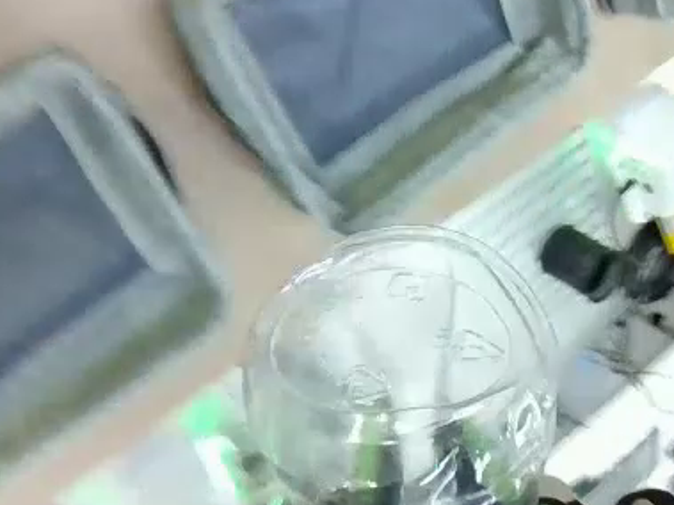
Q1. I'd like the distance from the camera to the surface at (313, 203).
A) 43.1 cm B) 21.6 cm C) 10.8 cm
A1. A)

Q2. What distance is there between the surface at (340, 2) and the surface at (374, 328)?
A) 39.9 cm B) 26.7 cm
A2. A)

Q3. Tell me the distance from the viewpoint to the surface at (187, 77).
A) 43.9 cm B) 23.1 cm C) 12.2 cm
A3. A)

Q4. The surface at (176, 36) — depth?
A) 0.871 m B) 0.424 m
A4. B)

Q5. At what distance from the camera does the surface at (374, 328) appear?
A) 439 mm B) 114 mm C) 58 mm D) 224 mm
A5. B)

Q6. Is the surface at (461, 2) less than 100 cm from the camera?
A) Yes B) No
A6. A)

